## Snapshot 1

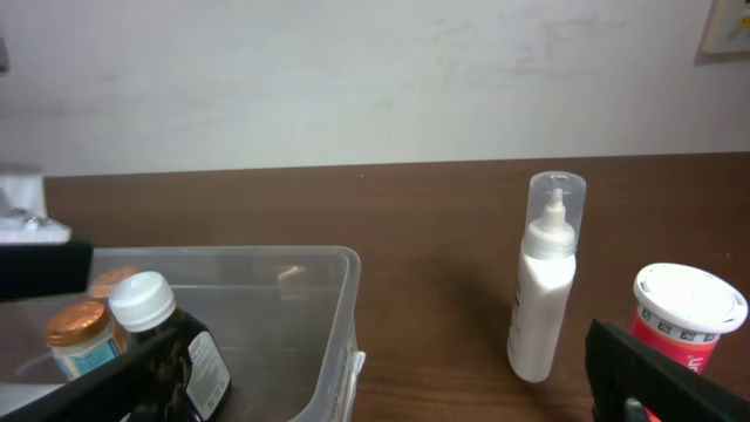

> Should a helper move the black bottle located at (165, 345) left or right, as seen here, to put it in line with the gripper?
right
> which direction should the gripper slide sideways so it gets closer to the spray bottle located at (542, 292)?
right
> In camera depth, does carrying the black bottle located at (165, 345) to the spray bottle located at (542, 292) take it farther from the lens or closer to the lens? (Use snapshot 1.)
farther
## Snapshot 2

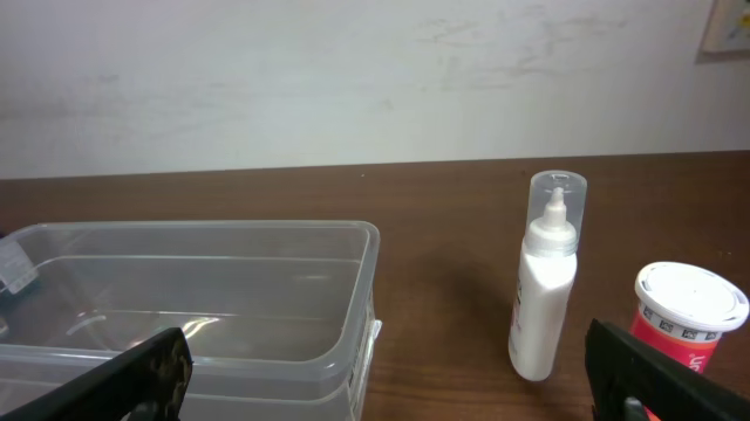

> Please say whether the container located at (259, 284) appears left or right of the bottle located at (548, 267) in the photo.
left
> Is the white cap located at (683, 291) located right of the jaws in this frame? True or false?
true
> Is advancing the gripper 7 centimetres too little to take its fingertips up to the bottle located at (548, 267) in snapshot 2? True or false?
true
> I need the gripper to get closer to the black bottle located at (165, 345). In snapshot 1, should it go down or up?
up
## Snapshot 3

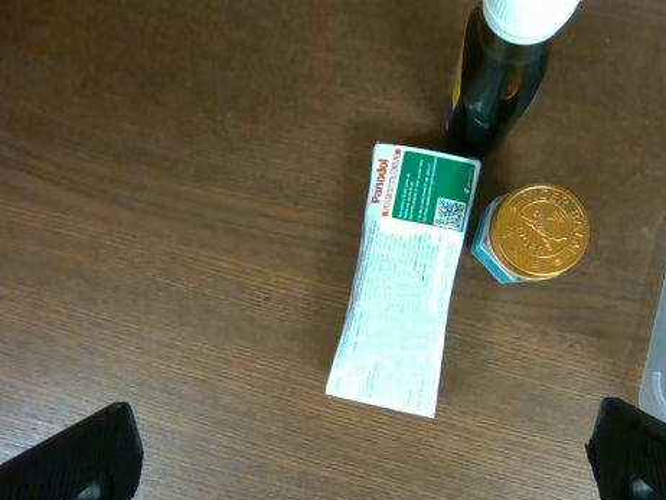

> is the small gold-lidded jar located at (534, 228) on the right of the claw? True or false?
true
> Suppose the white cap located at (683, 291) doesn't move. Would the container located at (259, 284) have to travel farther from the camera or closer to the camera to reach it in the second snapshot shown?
closer
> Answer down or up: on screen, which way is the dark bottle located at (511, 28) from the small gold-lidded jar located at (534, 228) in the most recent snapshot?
up
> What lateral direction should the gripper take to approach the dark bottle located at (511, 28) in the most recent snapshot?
right
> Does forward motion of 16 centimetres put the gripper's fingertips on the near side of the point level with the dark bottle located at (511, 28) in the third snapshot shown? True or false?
false
